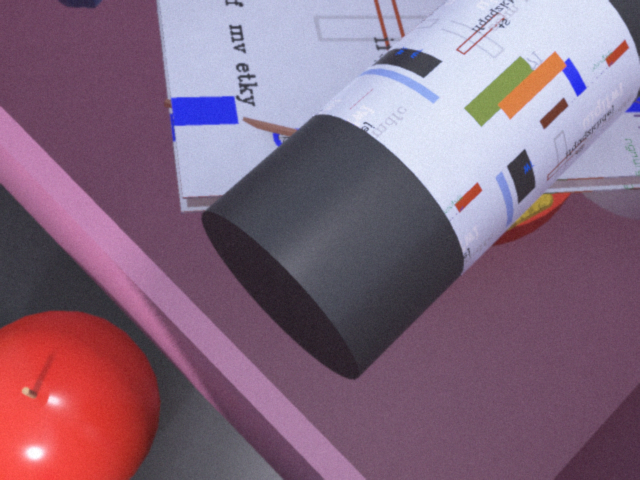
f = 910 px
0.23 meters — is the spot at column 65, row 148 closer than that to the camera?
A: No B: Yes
A

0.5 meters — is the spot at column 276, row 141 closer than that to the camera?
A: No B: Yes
B

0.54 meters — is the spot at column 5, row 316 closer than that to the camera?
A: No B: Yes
B

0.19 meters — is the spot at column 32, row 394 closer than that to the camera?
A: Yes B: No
B

